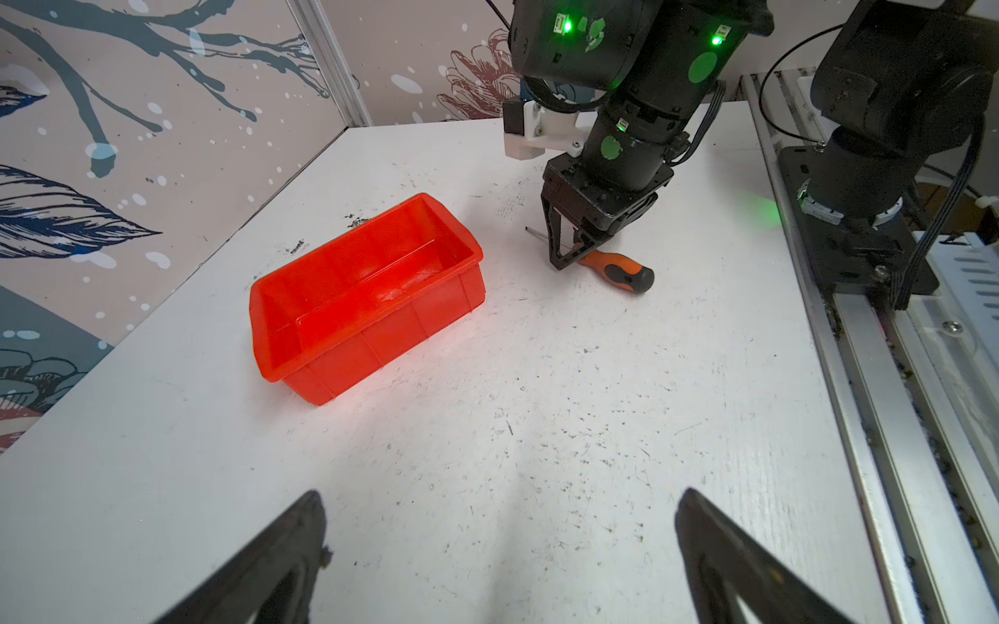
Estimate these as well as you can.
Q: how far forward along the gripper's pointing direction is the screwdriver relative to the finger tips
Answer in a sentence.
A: The screwdriver is 0.226 m ahead.
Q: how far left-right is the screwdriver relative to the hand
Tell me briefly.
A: Something like 0.108 m to the right.
